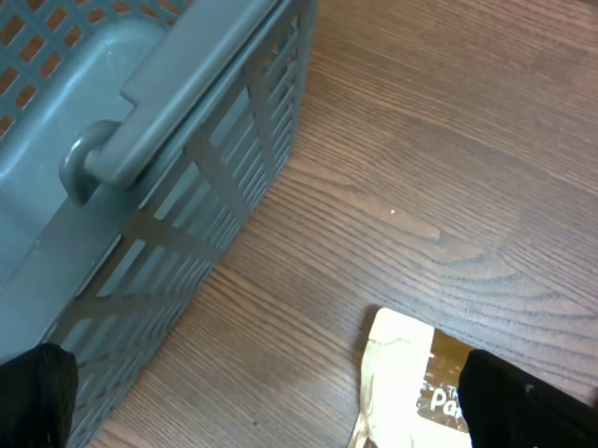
Quick check: how far is the surface at (173, 393) from the surface at (592, 148)? Report lengths in mm. Just the number. -> 418
The surface at (302, 55) from the surface at (44, 396), distance? Report lengths in mm. Just the number. -> 193
What depth does the camera see the surface at (44, 396) at? Report lengths in mm. Just the number. -> 82
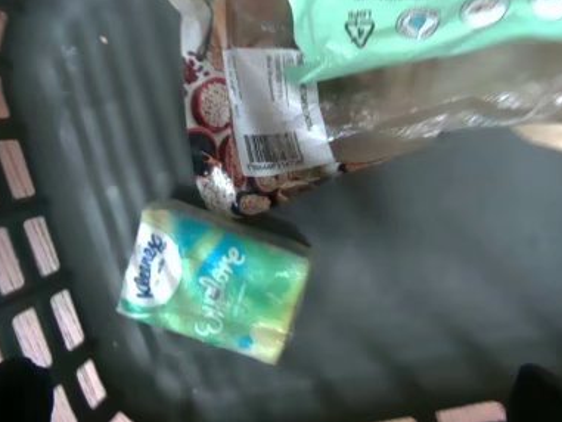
Quick check: how far is the surface at (379, 109) from the surface at (227, 359)? Report lengths in mm. Just the number. -> 142
The surface at (511, 179) from the surface at (319, 95), distance? Report lengths in mm. Just the number. -> 100
What depth does the camera see the surface at (559, 402) at? Report lengths in mm. Just the number. -> 80
